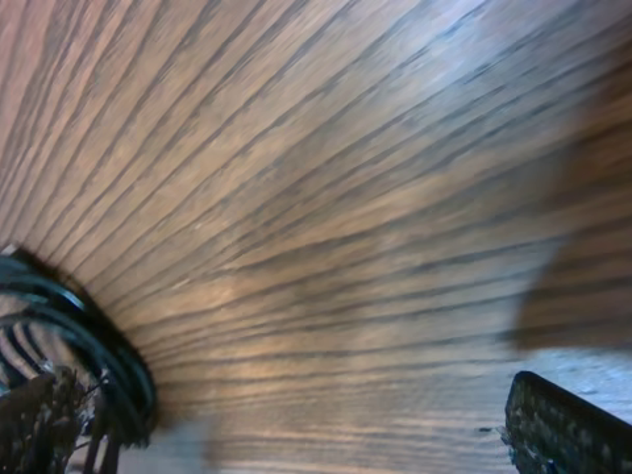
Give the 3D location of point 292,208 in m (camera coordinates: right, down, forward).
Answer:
(-0.007, -0.008, 0.124)

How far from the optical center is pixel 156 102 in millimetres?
133

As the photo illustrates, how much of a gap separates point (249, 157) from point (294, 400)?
91 millimetres

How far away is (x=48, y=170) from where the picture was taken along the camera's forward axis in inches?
6.98

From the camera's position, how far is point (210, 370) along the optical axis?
0.177 m

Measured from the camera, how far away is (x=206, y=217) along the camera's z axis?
0.143 meters

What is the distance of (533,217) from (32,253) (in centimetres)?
22.8

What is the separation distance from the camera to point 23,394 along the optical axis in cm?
7.4

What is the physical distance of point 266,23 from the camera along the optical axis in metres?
0.106

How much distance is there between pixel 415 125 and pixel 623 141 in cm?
4.0

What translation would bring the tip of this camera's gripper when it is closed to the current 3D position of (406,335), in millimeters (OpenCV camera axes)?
(29, -6, 28)

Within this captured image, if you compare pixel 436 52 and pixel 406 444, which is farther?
pixel 406 444

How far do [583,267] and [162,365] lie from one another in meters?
0.171

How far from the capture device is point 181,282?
16.3 centimetres

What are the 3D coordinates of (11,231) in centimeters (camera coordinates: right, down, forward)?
(-15.8, -0.3, 21.5)

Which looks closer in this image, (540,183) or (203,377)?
(540,183)

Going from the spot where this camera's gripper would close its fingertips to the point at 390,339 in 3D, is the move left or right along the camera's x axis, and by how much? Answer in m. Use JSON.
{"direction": "right", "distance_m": 0.025}

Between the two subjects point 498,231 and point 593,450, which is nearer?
point 593,450

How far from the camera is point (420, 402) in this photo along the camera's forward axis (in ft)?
0.425

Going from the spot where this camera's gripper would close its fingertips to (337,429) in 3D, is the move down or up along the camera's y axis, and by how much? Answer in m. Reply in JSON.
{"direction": "down", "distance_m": 0.035}

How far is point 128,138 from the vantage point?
14.6 cm

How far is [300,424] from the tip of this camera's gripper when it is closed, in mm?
76

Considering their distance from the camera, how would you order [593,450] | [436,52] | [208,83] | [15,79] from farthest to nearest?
[15,79] → [208,83] → [436,52] → [593,450]

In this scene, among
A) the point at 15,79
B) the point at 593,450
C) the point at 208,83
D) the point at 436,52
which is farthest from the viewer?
the point at 15,79

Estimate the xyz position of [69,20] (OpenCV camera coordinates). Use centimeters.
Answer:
(-8.2, -7.2, 13.8)

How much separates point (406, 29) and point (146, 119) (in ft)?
0.290

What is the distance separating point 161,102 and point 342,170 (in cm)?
6.4
